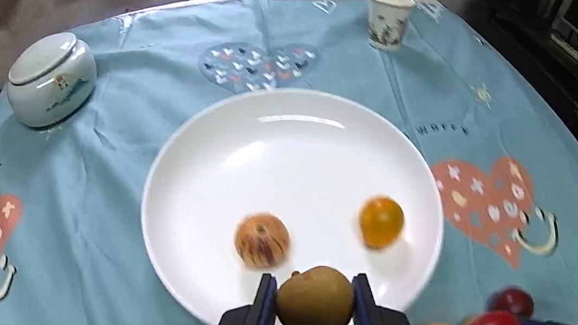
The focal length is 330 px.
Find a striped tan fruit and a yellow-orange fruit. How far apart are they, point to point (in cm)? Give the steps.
Striped tan fruit: at (261, 240), depth ≈ 23.5 cm
Yellow-orange fruit: at (381, 223), depth ≈ 25.9 cm
Difference in the image plane ≈ 9.2 cm
Depth difference = 25.9 - 23.5 = 2.4 cm
Distance = √(difference in the image plane² + depth difference²) = √(9.2² + 2.4²) = 9.5 cm
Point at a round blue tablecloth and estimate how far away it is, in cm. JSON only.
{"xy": [42, 201], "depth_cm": 26.5}
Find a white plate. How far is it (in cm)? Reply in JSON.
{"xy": [216, 157], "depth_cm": 31.0}
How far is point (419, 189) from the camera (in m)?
0.299
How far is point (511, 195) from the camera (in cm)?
33.6
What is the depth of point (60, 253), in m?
0.239
